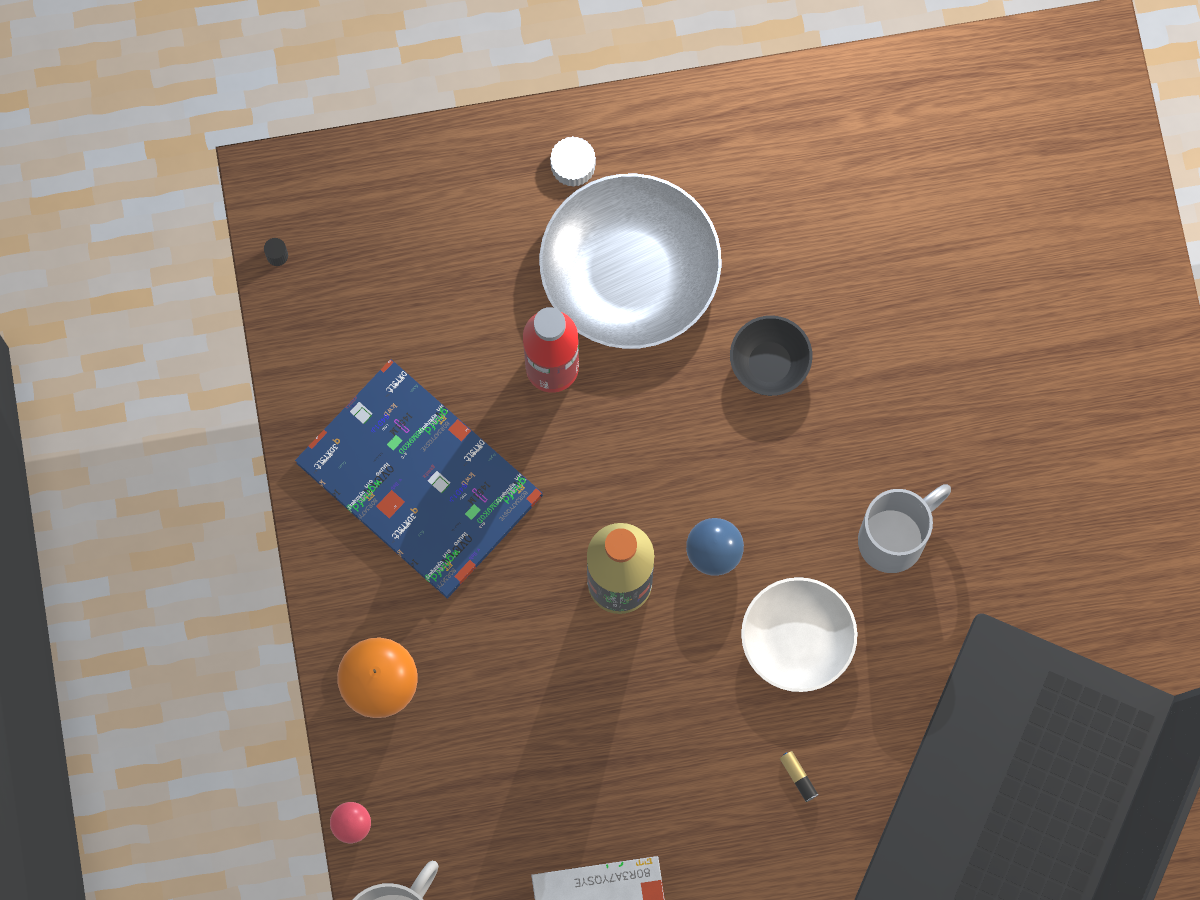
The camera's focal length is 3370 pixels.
Looking through the camera, point (554,290) is about 11.1 ft away.
Looking through the camera, point (142,717) is about 13.0 ft away.
The straight-line distance between the ball at (714,546) and point (1032,737) is 1.2 ft.
As far as I can tell, the ball at (714,546) is 10.8 ft from the camera.
Comparing the bottle at (620,568) and point (162,84), the smaller distance from the camera belongs to the bottle at (620,568).
In this image, the depth of the bowl at (799,634) is roughly 10.9 ft.
The real-world distance between the bottle at (620,568) and the bowl at (799,634) is approximately 0.8 ft.
Measured in 3D, the distance from the book at (419,478) to point (554,290) is 0.8 ft.
